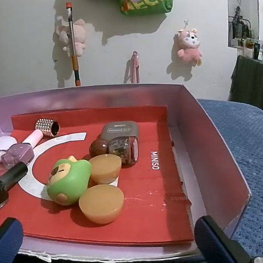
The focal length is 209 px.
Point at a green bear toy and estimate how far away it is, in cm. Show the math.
Position in the image: (70, 181)
Edge pixels: (60, 204), (76, 159)
Apparent size = sqrt((76 - 60)^2 + (204 - 159)^2) = 48 px
True size: about 4.2 cm
Distance from the camera = focal length * true size / apparent size = 209 * 4.2 / 48 = 18.3 cm
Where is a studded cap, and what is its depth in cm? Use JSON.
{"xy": [48, 126], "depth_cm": 29.2}
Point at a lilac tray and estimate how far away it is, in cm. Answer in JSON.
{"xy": [215, 161], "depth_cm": 15.2}
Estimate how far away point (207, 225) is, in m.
0.09
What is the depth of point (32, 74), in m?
1.33
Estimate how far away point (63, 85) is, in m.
1.38
